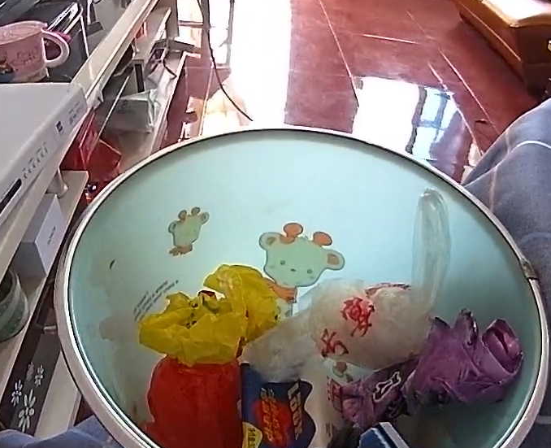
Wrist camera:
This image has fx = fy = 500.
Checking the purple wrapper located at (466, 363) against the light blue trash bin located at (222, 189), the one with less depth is the purple wrapper.
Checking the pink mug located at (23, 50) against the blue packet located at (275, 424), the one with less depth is the blue packet.
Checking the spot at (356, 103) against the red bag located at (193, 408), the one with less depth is the red bag located at (193, 408).
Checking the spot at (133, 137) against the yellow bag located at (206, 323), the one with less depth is the yellow bag located at (206, 323).
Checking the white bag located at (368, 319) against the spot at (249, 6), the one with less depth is the white bag located at (368, 319).
